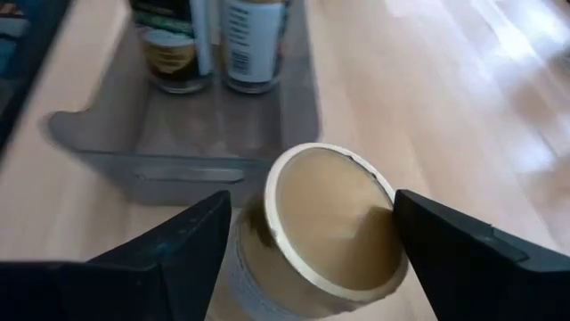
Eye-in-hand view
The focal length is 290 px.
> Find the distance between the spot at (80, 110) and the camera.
244 mm or so.
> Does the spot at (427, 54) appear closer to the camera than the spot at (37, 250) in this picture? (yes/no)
No
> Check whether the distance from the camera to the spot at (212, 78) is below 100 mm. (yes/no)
No
